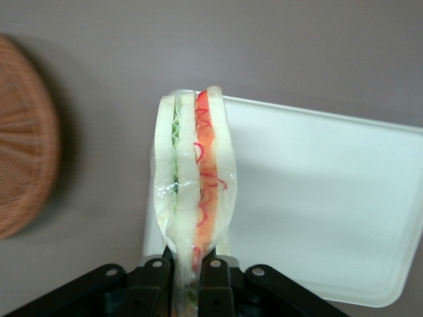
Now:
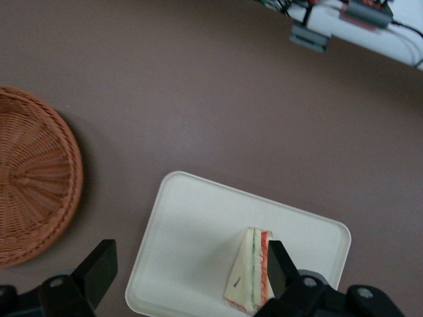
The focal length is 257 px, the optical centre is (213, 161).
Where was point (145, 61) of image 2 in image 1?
out of view
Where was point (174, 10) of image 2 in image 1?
out of view
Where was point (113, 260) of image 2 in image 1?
on the gripper
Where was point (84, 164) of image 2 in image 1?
[58, 102]
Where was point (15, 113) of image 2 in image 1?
out of view
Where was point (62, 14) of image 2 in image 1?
out of view
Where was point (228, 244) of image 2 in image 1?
[266, 181]
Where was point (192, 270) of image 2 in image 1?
hidden
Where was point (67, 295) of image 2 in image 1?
on the gripper
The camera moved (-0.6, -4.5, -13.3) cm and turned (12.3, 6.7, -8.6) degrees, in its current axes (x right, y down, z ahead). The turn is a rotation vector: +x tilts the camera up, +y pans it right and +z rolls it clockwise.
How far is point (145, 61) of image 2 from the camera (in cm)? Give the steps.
Same point in image 1: out of view, so can't triangulate
Estimated depth ≈ 48.2 cm
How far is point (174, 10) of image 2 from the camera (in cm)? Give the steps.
Same point in image 1: out of view, so can't triangulate
Estimated depth ≈ 49.0 cm
